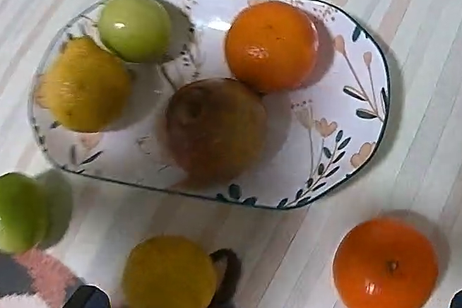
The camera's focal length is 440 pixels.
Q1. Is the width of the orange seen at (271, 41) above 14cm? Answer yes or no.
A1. no

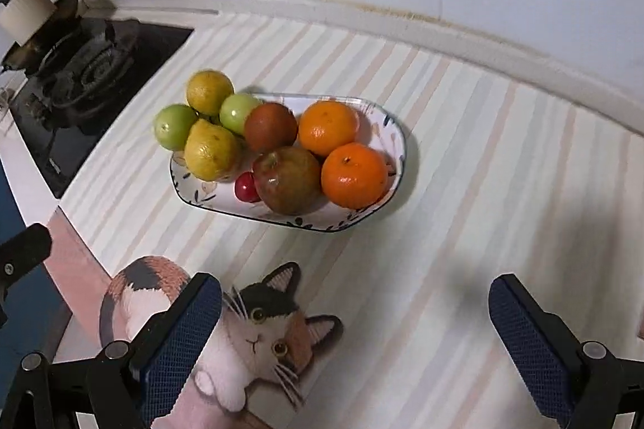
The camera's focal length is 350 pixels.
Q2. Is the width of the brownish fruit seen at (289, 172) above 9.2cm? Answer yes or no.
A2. no

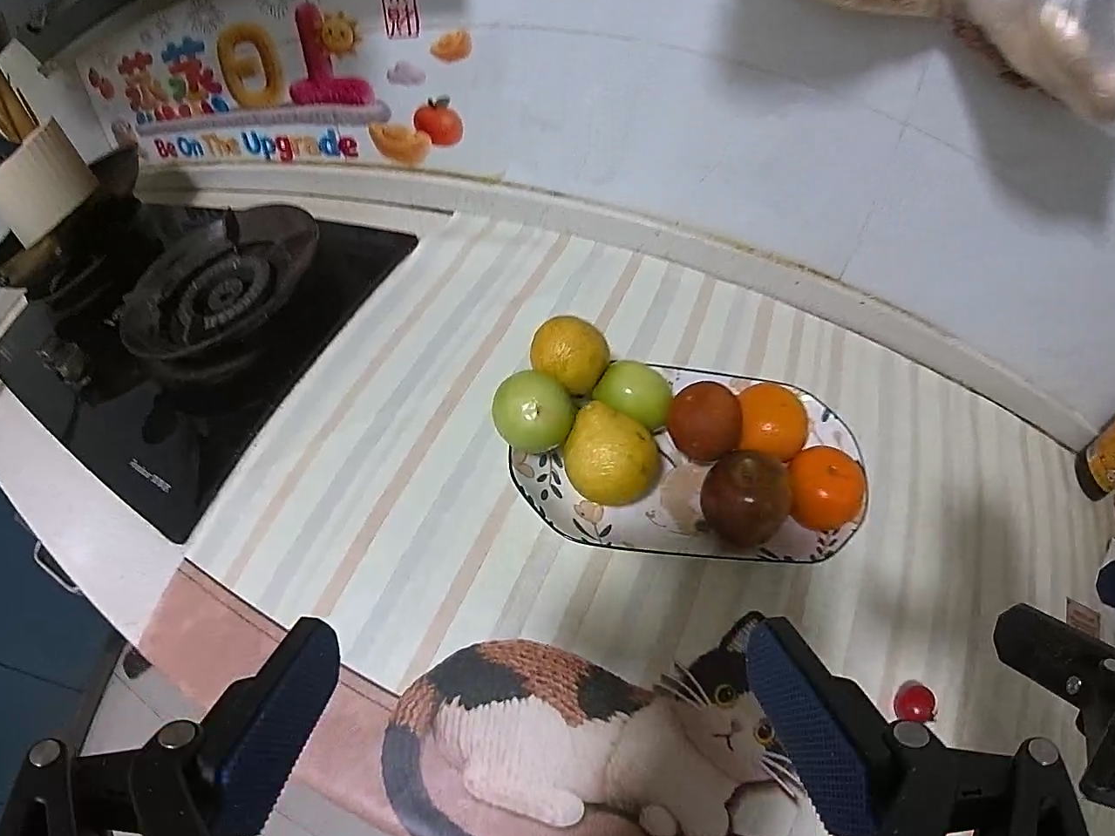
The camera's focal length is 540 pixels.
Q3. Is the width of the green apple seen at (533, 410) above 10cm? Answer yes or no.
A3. no

